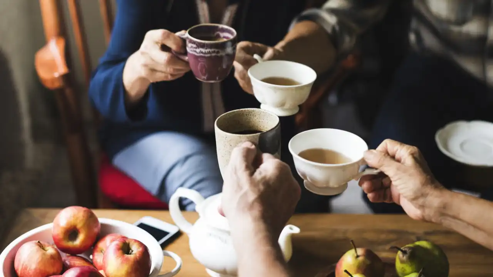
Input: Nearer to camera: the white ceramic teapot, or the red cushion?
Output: The white ceramic teapot.
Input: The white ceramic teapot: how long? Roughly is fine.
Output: 190 millimetres.
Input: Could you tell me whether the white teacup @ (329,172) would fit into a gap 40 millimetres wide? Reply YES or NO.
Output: NO.
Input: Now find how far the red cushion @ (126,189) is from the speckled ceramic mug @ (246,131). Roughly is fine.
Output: 502 millimetres.
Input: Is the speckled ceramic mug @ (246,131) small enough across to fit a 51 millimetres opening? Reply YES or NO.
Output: NO.
